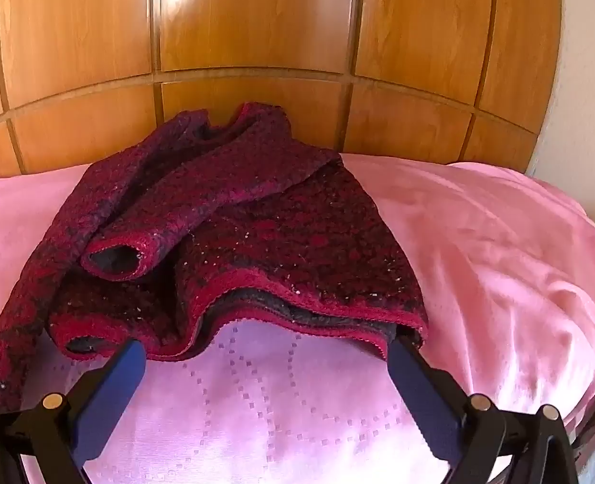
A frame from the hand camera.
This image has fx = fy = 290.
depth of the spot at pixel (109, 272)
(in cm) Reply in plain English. The camera is separated from the spot at pixel (109, 272) by 20.4cm.
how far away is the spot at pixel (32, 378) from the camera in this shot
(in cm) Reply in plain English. From the lens, the spot at pixel (32, 378) is about 15.6cm away.
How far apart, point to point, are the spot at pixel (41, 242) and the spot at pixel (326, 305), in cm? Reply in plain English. Between the spot at pixel (41, 242) and the spot at pixel (326, 305), the distance is 26.3cm.
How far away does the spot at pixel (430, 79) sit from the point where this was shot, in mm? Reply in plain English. Seen from the camera, the spot at pixel (430, 79) lies at a depth of 523mm.
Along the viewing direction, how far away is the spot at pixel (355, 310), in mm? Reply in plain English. The spot at pixel (355, 310) is at a depth of 195mm.
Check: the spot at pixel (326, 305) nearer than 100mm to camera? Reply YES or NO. NO
